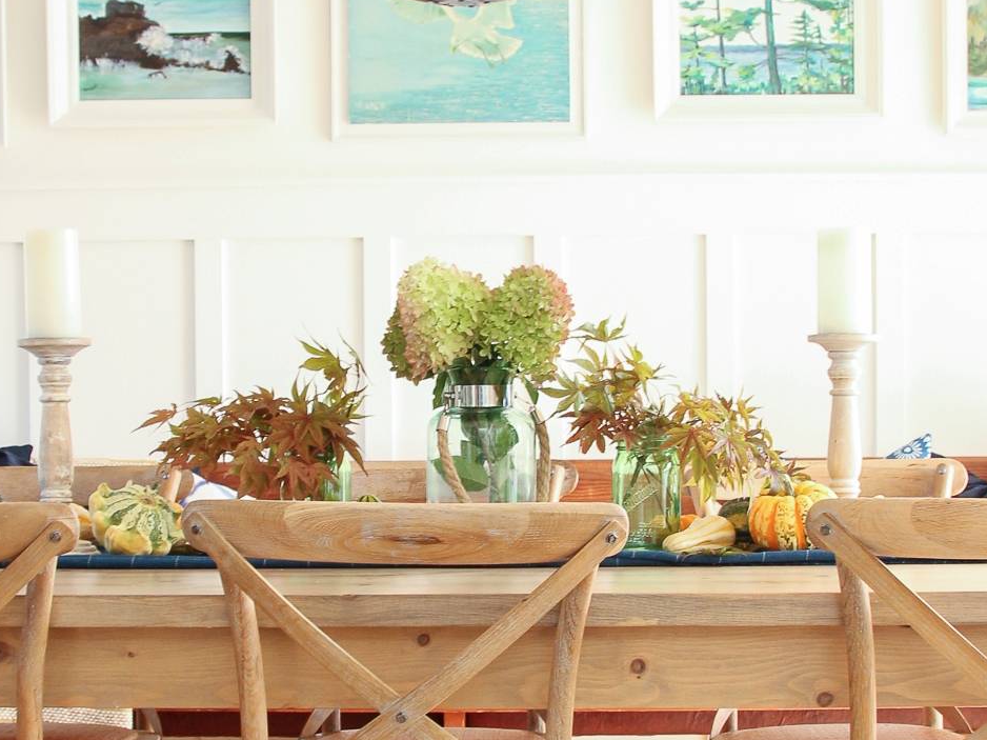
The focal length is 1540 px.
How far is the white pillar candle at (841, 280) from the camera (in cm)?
216.0
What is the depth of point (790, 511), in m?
1.965
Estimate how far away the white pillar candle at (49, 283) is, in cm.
213.7
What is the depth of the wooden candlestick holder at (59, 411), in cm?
215.0
